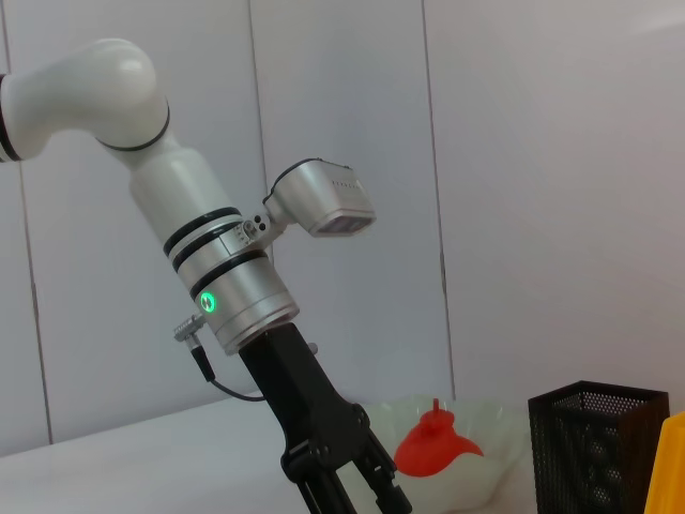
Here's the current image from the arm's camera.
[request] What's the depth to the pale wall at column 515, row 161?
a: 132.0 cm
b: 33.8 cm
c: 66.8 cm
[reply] c
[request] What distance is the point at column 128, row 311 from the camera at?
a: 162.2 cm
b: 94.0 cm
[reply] b
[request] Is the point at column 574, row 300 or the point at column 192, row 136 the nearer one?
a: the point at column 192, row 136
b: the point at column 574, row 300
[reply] b
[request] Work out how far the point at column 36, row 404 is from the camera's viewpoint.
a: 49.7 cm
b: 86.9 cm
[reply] b
